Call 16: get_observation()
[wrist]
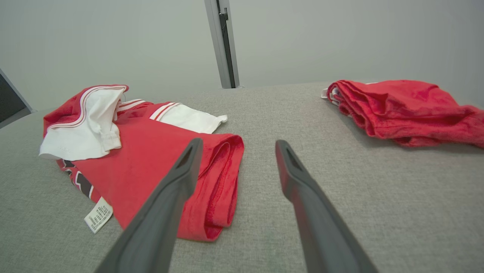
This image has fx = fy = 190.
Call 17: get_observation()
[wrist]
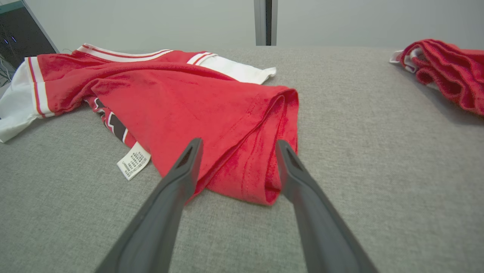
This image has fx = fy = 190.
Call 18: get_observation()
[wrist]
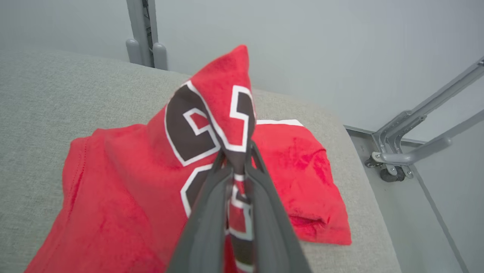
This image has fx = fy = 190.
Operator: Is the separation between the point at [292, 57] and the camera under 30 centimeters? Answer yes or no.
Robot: No.
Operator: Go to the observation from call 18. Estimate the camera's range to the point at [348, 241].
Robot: Estimated at 19.2 centimeters.
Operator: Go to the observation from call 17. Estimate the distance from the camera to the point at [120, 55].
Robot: I'd say 31.7 centimeters.
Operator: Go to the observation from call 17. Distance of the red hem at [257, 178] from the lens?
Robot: Maybe 11.7 centimeters.
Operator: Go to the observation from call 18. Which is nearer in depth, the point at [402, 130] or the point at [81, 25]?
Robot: The nearer one is the point at [81, 25].
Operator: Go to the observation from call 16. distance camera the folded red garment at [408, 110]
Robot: 18.5 centimeters from the camera.
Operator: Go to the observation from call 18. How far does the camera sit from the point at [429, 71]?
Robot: 58.7 centimeters or so.
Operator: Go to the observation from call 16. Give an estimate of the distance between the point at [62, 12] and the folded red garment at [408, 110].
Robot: Best guess: 98.2 centimeters.
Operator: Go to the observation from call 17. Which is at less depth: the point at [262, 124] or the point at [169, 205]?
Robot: the point at [169, 205]
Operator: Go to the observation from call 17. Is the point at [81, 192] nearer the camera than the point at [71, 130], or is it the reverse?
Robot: It looks like the point at [81, 192] is nearer.
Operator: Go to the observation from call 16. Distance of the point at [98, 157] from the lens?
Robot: I'd say 21.0 centimeters.
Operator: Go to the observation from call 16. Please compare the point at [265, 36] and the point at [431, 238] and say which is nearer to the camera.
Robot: Closer: the point at [431, 238]
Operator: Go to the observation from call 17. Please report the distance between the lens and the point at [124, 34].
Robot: Roughly 72.7 centimeters from the viewpoint.
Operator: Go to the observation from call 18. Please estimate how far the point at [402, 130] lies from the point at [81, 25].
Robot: 116.8 centimeters or so.
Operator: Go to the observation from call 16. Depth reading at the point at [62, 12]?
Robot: Roughly 60.5 centimeters.
